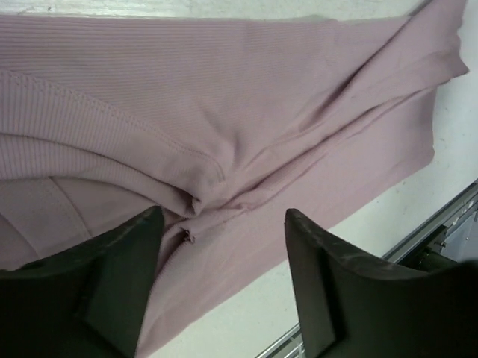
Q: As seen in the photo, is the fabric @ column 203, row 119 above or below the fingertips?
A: above
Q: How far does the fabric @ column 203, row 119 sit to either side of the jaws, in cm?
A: left: 1.3 cm
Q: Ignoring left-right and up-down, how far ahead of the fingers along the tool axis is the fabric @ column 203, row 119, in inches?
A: 2.3 in
